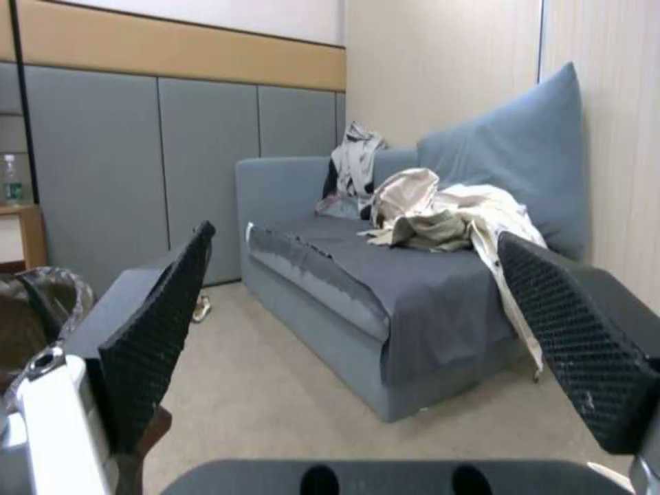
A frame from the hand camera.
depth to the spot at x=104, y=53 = 1.54 metres
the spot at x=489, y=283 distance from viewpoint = 0.87 metres
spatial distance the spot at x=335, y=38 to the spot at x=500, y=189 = 1.37 metres
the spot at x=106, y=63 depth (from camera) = 1.55 metres
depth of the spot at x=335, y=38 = 2.05 metres
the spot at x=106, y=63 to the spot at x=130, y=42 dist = 0.13 metres
